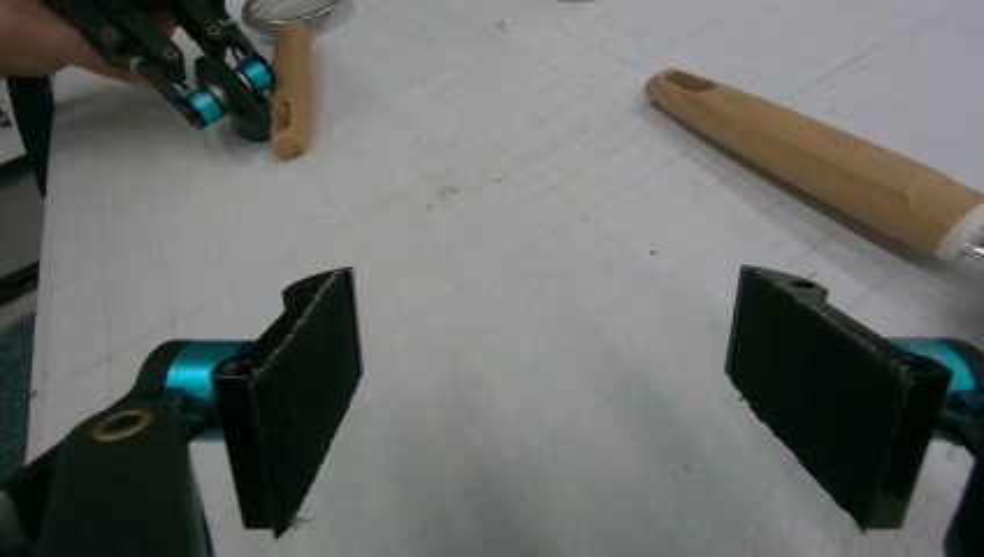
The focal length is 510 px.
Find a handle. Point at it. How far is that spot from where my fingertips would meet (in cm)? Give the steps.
Where the fingertips would meet: pixel (532, 316), depth ≈ 11.2 cm
Handle: pixel (899, 196), depth ≈ 13.6 cm
Forward = object depth - fingertip depth = 13.6 - 11.2 = 2.4 cm
Right of the fingertips ≈ 10.2 cm
Down from the fingertips ≈ -3.1 cm
Straight-line distance = √(forward² + right² + down²) = √(2.4² + 10.2² + (-3.1)²) = 10.9 cm
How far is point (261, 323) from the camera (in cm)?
17.3
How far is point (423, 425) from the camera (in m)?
0.14
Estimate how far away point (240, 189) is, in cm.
22.7
